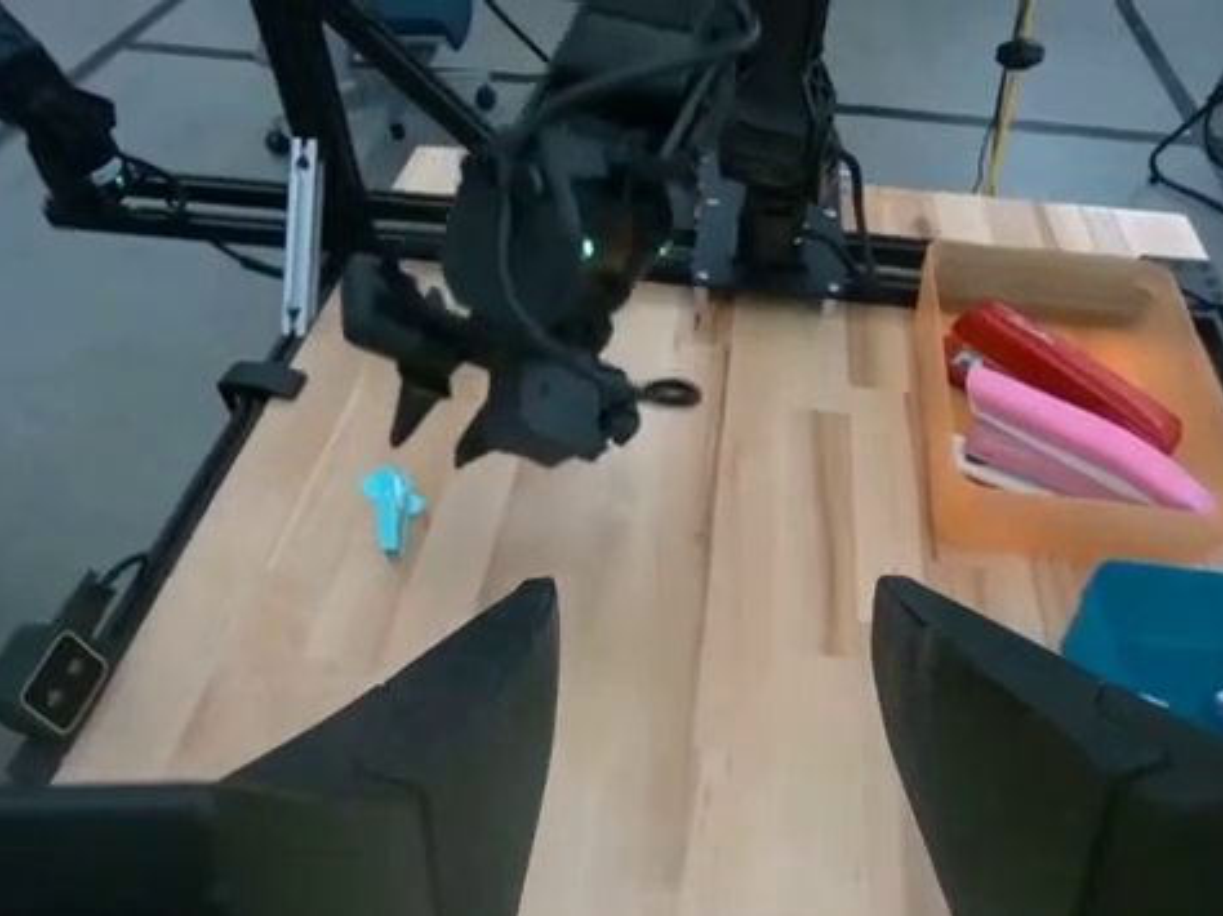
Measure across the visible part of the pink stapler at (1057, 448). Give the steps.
Actual size: about 14.5 cm
Opposite edges: (972, 409), (1192, 510)
Size in the image = sqrt((1192 - 972)^2 + (510 - 409)^2) = 242 px
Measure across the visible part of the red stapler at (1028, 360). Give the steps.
Actual size: about 14.4 cm
Opposite edges: (950, 335), (1156, 401)
Size in the image = sqrt((1156 - 950)^2 + (401 - 335)^2) = 216 px
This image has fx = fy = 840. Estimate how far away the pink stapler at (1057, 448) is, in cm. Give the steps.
Distance = focal length * actual size / size in the image = 840 * 14.5 / 242 = 50.3 cm
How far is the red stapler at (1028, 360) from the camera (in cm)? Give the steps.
Distance = focal length * actual size / size in the image = 840 * 14.4 / 216 = 56.0 cm
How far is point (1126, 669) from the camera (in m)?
0.491
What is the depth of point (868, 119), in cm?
272.0
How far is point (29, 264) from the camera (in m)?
2.110
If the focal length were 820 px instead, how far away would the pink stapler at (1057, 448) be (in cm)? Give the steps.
Distance = focal length * actual size / size in the image = 820 * 14.5 / 242 = 49.1 cm
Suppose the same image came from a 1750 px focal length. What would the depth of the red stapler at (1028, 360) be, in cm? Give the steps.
Distance = focal length * actual size / size in the image = 1750 * 14.4 / 216 = 116.7 cm
